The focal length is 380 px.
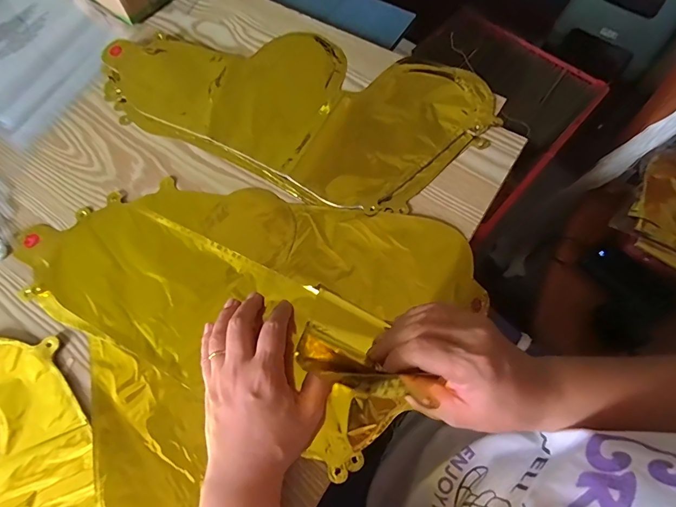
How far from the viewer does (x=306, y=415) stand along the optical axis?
29.2cm

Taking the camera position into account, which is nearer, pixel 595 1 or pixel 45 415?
pixel 45 415

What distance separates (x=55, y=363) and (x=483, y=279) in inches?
41.94

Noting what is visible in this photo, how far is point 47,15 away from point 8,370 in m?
0.483

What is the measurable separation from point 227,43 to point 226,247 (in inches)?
11.66

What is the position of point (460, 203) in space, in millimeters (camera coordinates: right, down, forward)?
(125, -51, 392)

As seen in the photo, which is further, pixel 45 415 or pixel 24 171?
pixel 24 171

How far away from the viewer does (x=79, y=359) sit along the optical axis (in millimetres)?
347

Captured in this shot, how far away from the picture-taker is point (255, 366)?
29.2 centimetres

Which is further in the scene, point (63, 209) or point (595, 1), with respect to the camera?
point (595, 1)

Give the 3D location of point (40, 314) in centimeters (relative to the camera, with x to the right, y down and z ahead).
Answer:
(-28.4, 5.9, 36.5)

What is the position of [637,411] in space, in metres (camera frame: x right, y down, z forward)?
(0.203, 0.107, 0.259)

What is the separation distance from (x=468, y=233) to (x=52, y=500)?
420 mm

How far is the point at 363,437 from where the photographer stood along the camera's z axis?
31.4 cm

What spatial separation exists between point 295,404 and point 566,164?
1631 mm

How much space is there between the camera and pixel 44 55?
509 mm

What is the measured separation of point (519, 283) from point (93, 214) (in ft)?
3.645

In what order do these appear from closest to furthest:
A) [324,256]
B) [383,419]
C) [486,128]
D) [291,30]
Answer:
[383,419] → [324,256] → [486,128] → [291,30]

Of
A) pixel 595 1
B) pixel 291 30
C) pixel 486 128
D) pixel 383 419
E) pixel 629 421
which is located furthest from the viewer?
pixel 595 1

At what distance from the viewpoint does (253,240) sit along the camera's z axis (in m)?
0.385

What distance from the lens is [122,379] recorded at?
339 millimetres

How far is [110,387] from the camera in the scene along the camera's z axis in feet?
1.103

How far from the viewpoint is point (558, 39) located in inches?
66.25
